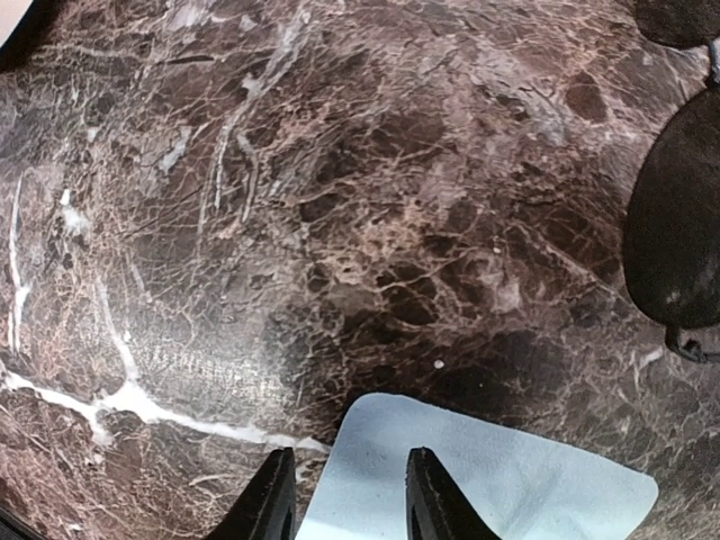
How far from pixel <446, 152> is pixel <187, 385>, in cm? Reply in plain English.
The segment joining pixel <187, 385> and pixel <446, 152> has a length of 10.5 centimeters.
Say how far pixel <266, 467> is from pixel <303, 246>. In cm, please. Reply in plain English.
From pixel <266, 467> to pixel <303, 246> it is 5.9 centimeters.
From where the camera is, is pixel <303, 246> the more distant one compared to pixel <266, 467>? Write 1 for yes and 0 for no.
1
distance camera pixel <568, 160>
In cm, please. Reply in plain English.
From the lens, pixel <568, 160> is about 10.0 centimeters away.
